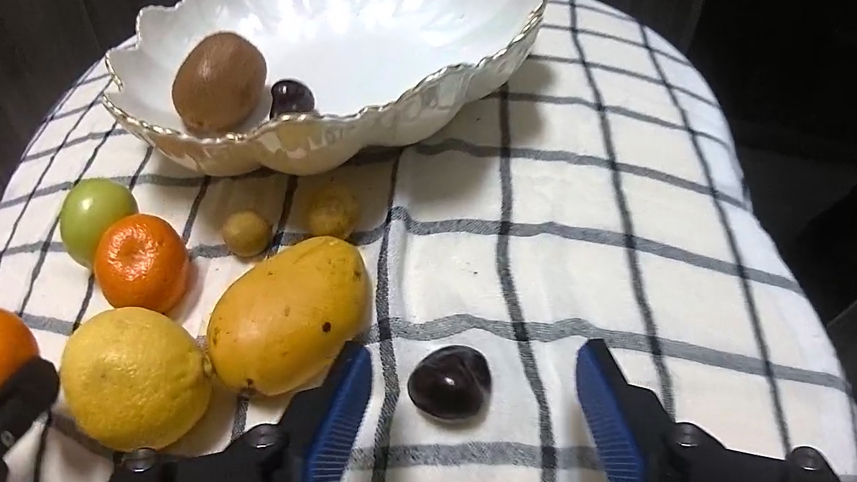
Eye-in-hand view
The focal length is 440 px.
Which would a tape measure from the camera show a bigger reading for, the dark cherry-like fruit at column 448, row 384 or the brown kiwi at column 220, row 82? the brown kiwi
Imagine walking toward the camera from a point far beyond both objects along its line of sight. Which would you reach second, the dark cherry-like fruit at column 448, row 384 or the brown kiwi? the dark cherry-like fruit
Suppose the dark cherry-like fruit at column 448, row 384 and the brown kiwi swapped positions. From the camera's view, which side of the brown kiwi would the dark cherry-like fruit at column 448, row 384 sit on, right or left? left
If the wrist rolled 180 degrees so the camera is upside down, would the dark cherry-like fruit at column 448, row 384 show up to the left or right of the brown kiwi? left
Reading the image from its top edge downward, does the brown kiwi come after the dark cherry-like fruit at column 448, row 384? no
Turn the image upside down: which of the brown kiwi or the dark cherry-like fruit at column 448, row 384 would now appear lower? the brown kiwi
